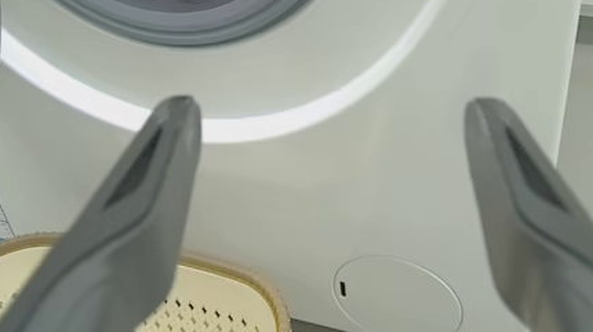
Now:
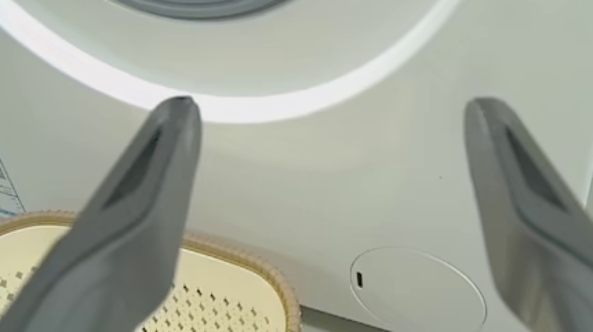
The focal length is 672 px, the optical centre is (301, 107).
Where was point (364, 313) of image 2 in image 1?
[347, 321]
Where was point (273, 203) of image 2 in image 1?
[260, 218]
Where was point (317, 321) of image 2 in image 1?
[302, 331]
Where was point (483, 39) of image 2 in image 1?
[452, 60]
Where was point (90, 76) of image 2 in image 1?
[82, 101]
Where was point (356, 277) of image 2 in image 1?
[339, 286]
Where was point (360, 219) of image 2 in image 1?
[342, 231]
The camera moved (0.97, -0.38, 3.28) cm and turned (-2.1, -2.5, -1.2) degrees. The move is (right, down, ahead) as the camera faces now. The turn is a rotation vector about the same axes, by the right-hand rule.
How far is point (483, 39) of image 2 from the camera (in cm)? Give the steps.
Same point in image 1: (452, 60)
Lens distortion: small
Without the rotation = (452, 60) rotated by (2.1, 2.5, 1.2) degrees = (485, 38)
Parallax in x = 485 - 483 = 2 px, too small to triangulate
Estimated depth ~ 37.6 cm
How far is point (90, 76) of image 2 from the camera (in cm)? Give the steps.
Same point in image 1: (82, 101)
Lens distortion: small
Without the rotation = (82, 101) rotated by (2.1, 2.5, 1.2) degrees = (114, 72)
Parallax in x = 114 - 90 = 24 px
Pixels from centre = 114 - 301 = -187 px
Depth = (focal length * move right - pixels from centre * move ahead) / parallax = (672 * 0.97 - (-187) * 3.28) / 24 = (651.84 - (-613.36)) / 24 = 1265.2 / 24 = 52.7 cm
